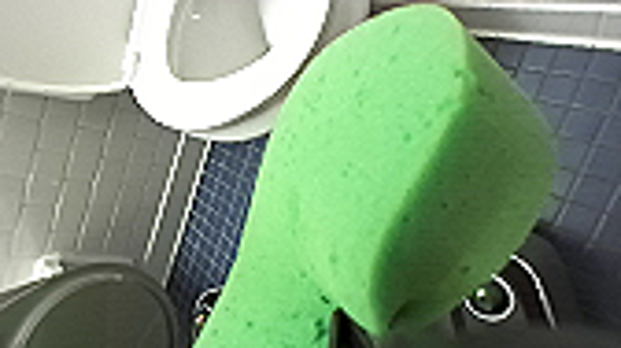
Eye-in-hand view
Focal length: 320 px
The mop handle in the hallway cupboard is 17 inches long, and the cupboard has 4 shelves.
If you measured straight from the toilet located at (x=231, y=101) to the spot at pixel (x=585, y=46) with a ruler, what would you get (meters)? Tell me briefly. About 0.563 meters.
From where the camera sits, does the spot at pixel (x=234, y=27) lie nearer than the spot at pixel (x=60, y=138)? Yep
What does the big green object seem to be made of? It seems to be made of a porous foam, like a sponge.
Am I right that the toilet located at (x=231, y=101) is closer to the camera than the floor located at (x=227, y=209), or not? Yep
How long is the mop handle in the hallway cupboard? 17 inches
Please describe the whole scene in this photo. A large green object that looks like a sponge is held up close to the camera in a bathroom. Behind it are a white toilet with an open seat, tiled surfaces in blue and grey, and a dark rounded object at the lower left.
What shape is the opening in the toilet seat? A rounded oval
